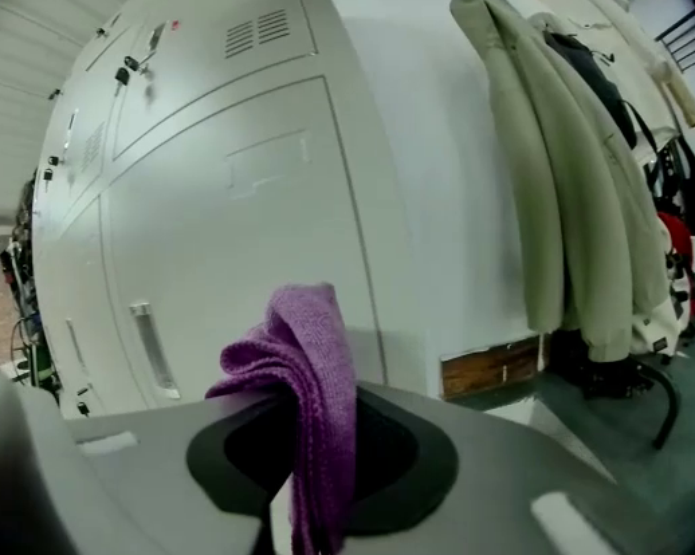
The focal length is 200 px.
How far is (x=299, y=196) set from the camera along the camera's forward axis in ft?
0.423

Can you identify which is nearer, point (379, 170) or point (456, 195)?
point (379, 170)

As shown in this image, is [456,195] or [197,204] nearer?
[197,204]

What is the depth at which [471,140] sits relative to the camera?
1.667ft

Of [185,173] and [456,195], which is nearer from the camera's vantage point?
[185,173]

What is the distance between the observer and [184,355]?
5.87 inches

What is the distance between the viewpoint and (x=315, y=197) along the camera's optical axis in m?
0.129

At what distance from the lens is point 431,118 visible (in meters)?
0.515

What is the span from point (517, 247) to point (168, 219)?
0.778 metres

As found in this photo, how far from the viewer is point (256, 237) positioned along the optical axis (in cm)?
13.3

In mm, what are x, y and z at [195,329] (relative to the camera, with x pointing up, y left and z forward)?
(-44, 131, 145)

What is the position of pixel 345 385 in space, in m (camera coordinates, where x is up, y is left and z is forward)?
(-0.047, 0.000, 0.081)

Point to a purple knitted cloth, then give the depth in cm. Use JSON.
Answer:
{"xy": [301, 373], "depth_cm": 8.2}

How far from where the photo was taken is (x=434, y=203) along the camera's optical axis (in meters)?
0.540

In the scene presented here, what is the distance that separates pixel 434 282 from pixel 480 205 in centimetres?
26.7

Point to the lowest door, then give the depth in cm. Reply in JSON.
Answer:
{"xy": [242, 212], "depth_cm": 13.2}

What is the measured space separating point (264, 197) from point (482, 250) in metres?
0.609

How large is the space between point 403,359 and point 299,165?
0.155 metres

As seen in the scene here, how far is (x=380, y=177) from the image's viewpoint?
0.125 m
